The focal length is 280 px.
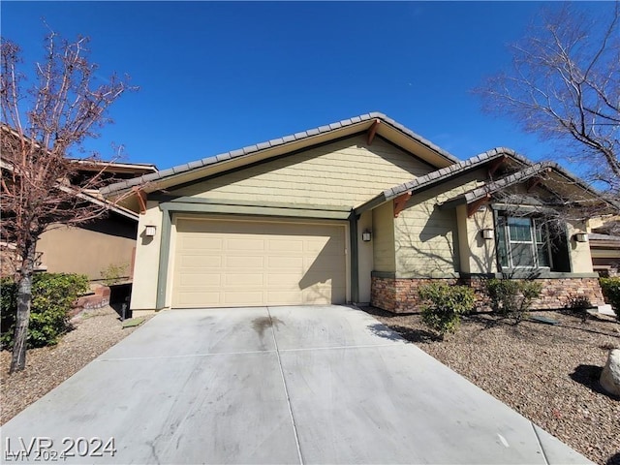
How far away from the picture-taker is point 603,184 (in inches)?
252

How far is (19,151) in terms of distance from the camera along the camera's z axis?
3.85 metres

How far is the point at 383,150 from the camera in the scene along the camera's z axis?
9125 mm

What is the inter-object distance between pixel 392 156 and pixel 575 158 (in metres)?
4.50

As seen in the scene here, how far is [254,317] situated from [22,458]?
175 inches

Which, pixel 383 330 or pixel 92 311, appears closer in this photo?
pixel 383 330

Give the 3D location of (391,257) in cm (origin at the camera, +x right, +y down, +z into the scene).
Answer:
(213, 64, 732)

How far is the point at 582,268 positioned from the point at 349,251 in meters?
6.58

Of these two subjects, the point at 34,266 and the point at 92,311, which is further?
the point at 92,311

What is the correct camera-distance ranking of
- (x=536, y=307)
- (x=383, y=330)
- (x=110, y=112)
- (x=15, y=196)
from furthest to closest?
(x=536, y=307) > (x=383, y=330) > (x=110, y=112) > (x=15, y=196)

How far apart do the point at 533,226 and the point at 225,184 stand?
877cm

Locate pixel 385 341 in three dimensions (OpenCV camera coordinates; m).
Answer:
(1.38, 2.01, 5.19)

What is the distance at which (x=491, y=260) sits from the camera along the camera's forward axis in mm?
7348

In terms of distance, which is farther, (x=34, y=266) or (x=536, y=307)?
(x=536, y=307)

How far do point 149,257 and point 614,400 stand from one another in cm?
858

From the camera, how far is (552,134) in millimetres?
7188

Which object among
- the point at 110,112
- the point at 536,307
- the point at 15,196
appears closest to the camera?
the point at 15,196

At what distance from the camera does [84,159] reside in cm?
443

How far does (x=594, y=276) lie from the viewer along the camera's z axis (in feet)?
26.2

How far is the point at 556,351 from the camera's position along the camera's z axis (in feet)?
15.5

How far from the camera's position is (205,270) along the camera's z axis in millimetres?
7582

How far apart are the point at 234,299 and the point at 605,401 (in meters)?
7.01

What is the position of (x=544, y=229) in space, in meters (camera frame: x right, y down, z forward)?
(6.79, -0.10, 8.15)
